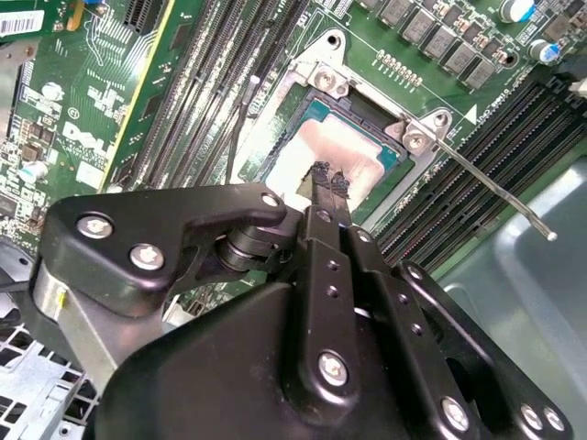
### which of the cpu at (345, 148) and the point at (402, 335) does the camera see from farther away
The cpu at (345, 148).

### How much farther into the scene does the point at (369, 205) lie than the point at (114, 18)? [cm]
3.5 centimeters, approximately.

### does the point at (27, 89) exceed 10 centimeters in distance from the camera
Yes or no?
Yes

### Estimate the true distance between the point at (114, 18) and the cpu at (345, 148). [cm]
They're about 10.6 centimeters apart.

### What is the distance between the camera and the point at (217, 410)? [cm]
I'd estimate 5.3 centimeters.

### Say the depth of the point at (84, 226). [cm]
6.8 centimeters.

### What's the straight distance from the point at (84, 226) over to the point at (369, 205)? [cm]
Straight line: 13.3 centimeters.

